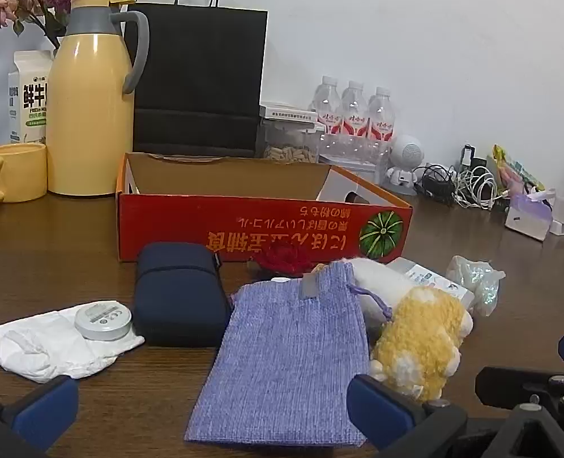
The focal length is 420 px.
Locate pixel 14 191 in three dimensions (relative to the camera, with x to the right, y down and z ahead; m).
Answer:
(-0.380, -0.063, 0.521)

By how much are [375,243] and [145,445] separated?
13.77 inches

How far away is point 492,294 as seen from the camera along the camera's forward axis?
37.3cm

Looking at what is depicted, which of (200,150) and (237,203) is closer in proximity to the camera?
(237,203)

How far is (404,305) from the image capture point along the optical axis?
0.279 metres

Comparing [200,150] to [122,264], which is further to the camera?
[200,150]

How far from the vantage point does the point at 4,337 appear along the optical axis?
23.0cm

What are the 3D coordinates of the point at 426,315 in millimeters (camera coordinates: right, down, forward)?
(97, 55, 265)

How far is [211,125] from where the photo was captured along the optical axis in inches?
29.09

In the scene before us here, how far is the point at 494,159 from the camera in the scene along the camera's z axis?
1.004m

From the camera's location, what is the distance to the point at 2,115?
28.33 inches

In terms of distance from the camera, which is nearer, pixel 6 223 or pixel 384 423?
pixel 384 423

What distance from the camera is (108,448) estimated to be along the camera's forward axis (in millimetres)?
185

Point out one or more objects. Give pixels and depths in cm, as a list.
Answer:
- purple pouch [287, 358]: 24.5 cm
- navy case [179, 292]: 30.3 cm
- red box [261, 222]: 42.3 cm

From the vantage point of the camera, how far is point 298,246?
446 mm

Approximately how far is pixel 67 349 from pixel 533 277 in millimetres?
609

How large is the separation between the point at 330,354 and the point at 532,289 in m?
0.416

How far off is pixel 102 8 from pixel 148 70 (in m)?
0.172
